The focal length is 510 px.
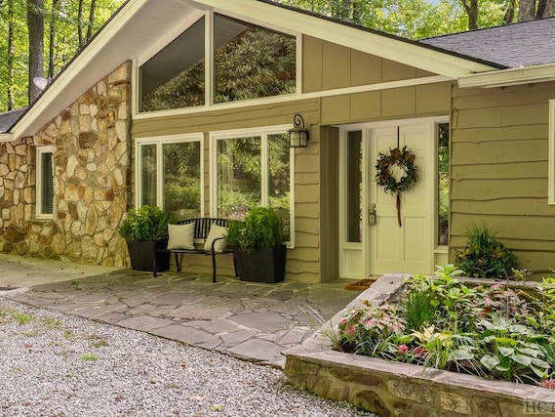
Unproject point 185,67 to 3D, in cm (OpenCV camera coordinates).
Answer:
(-131, -201, 724)

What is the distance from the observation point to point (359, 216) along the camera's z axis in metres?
6.24

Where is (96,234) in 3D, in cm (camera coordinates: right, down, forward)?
(-286, 42, 797)

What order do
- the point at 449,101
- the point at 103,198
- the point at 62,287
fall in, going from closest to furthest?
the point at 449,101, the point at 62,287, the point at 103,198

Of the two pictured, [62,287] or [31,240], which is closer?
[62,287]

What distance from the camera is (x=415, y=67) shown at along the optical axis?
5.26 meters

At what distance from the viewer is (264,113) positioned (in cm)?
635

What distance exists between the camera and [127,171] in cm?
764

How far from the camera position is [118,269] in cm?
748

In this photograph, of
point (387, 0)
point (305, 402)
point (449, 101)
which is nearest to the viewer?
point (305, 402)

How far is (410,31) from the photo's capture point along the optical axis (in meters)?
16.6

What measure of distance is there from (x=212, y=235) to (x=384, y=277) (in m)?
2.85

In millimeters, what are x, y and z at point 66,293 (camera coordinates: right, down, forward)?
(-2420, 975, 5805)

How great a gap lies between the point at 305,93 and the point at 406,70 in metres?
1.23

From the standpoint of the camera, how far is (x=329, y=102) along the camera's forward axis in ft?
19.3

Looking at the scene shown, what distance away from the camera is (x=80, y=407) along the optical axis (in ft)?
8.79

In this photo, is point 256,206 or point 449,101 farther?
point 256,206

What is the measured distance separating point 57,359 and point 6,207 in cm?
693

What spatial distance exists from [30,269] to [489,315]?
6.75 m

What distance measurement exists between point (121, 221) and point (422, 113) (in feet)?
15.5

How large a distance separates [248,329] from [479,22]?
14.9 metres

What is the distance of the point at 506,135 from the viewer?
4.82 m

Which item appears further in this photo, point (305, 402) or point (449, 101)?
point (449, 101)
